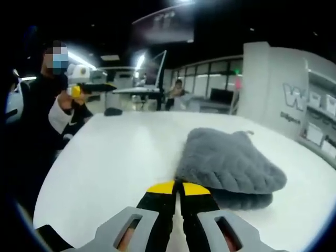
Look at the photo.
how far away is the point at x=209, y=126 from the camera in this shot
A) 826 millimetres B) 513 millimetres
B
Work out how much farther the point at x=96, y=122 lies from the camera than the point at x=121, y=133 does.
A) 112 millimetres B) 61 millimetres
B
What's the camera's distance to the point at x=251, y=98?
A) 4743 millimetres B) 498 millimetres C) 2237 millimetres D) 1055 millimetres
C
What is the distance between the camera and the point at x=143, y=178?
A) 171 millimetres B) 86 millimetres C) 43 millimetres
A
